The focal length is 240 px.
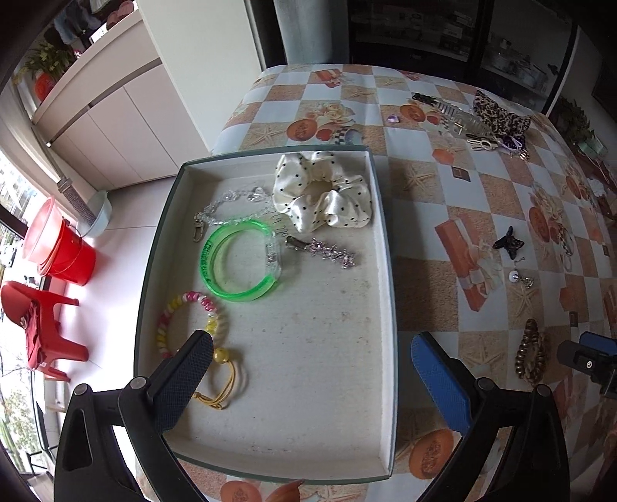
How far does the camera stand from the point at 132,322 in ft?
2.668

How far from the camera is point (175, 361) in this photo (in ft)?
0.238

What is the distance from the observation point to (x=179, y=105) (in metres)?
0.608

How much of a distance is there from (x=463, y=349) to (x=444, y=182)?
18.4 centimetres

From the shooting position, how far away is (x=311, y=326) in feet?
0.614

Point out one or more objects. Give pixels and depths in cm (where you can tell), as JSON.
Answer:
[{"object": "translucent green plastic bangle", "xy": [235, 263]}, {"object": "shallow grey-rimmed white tray", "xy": [388, 247]}, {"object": "silver rhinestone hair clip", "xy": [328, 251], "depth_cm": 20.4}, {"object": "pink-yellow-white beaded bracelet", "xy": [181, 309]}, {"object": "cream polka-dot satin scrunchie", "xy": [322, 193], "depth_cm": 20.9}]

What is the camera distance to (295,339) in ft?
0.603

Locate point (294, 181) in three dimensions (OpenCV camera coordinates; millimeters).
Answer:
(-15, -69, 192)

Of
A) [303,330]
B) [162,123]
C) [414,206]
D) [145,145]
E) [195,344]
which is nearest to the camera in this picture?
[195,344]

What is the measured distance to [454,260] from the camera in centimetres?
20.1

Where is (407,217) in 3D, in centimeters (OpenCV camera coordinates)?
(9.7, -4.6, 22.3)

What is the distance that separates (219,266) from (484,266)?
0.861 feet

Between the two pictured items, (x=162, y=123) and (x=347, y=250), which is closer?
(x=347, y=250)

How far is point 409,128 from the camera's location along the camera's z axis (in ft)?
0.904

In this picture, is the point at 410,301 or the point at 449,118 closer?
the point at 410,301

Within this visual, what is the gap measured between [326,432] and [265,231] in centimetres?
17.8

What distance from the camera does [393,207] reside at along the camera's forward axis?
228 millimetres

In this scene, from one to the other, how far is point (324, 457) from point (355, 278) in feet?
0.517
